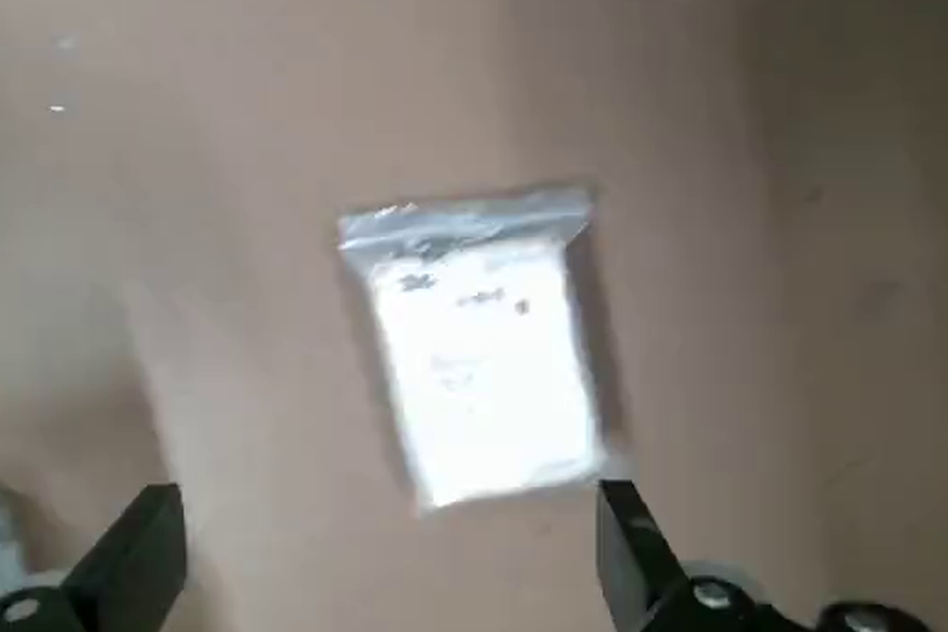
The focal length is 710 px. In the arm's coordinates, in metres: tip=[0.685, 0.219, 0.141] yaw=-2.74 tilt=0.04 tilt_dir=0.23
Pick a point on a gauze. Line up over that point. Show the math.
Gauze: pixel (487, 340)
Spot straight below the gripper: (427, 344)
Gap right in the picture ≈ 0.024 m
Gap up in the picture ≈ 0.002 m
Picture right, in the arm's axes = (cos(yaw), sin(yaw)) = (cos(-2.74), sin(-2.74)) = (-0.920, -0.391)
Picture up, in the arm's axes = (-sin(yaw), cos(yaw)) = (0.391, -0.920)
Move = gap right × picture right + gap up × picture up = 0.024 × (-0.920, -0.391) + 0.002 × (0.391, -0.920) = (-0.021, -0.011) m
New position = tip + move = (0.685, 0.219) + (-0.021, -0.011) = (0.664, 0.208) m
Distance to move = √((-0.021)² + (-0.011)²) = 0.024 m
Lined up before the move (within 0.02 m)? 0.024 ≥ 0.02, so no
